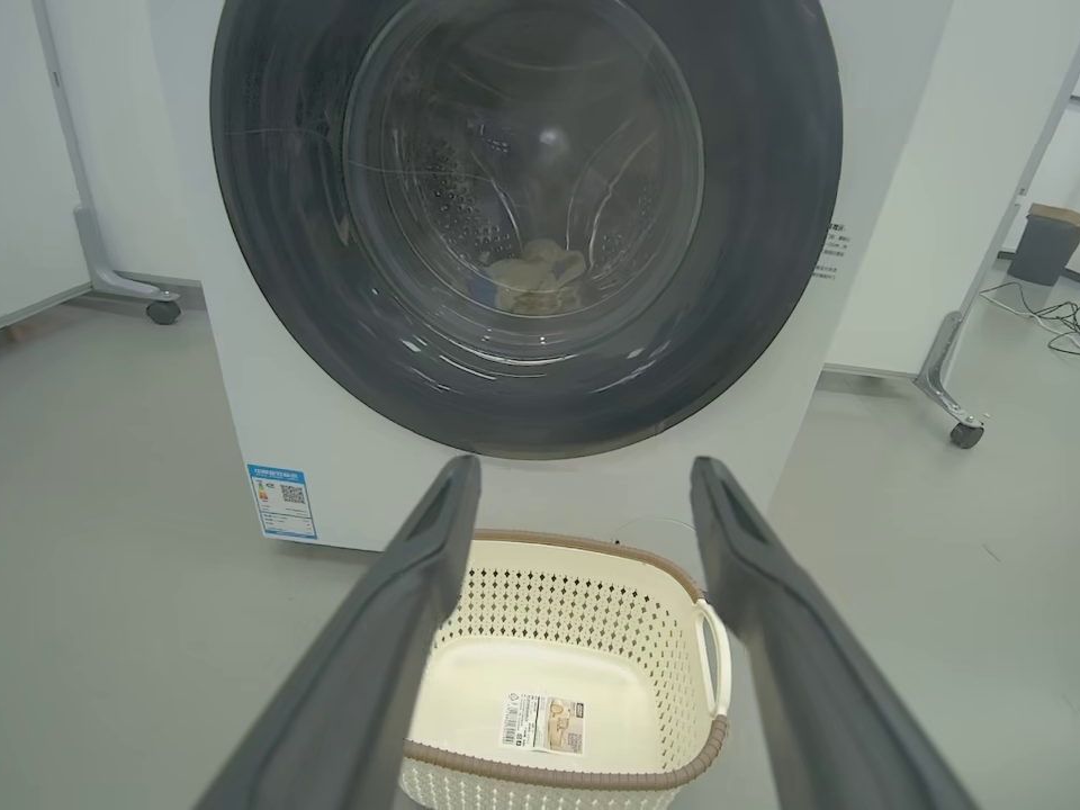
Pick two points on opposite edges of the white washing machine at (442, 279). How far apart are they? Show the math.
Physical size ≈ 57.5 cm
Opposite edges: (203, 279), (851, 279)
Apparent size = 851 - 203 = 648 px
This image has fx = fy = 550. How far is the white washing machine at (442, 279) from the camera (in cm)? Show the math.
Distance = focal length · physical size / apparent size = 550 · 57.5 / 648 = 48.8 cm
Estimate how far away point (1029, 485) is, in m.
1.015
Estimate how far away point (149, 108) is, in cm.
104.1
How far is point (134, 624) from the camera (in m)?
0.565
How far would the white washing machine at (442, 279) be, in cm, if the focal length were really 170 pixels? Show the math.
Distance = focal length · physical size / apparent size = 170 · 57.5 / 648 = 15.1 cm
